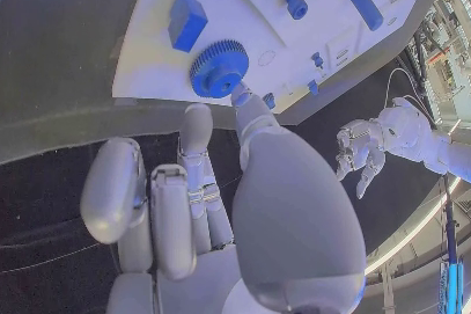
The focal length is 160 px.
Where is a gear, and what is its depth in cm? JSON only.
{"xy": [220, 67], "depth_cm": 12.5}
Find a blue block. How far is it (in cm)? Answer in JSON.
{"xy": [186, 20], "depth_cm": 6.5}
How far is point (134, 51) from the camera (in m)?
0.09
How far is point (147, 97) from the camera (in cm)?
13.7
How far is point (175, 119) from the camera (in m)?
0.21
